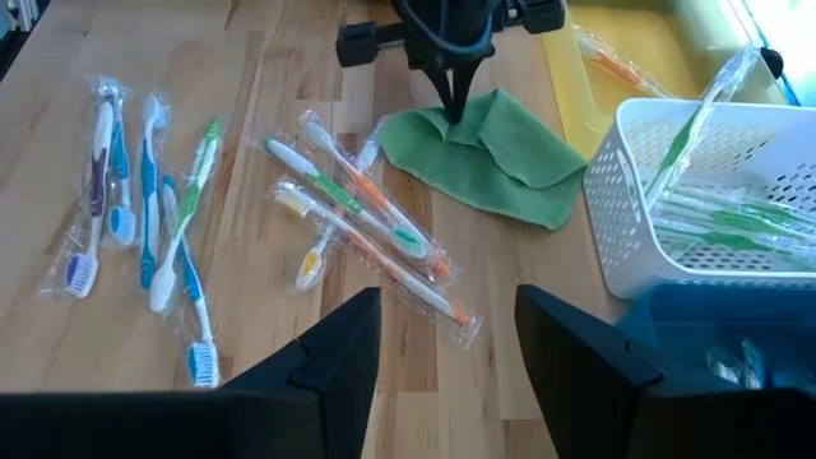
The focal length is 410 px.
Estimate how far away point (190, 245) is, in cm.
32.4
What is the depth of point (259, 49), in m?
0.430
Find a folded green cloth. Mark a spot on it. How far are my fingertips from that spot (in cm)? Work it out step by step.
Where the fingertips would meet: pixel (456, 299), depth ≈ 10.9 cm
Folded green cloth: pixel (491, 152), depth ≈ 38.0 cm
Ahead = object depth − fingertip depth = 38.0 − 10.9 = 27.1 cm
Right of the fingertips ≈ 5.9 cm
Down from the fingertips ≈ -8.9 cm
Distance = √(ahead² + right² + down²) = √(27.1² + 5.9² + (-8.9)²) = 29.1 cm
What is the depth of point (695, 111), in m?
0.325
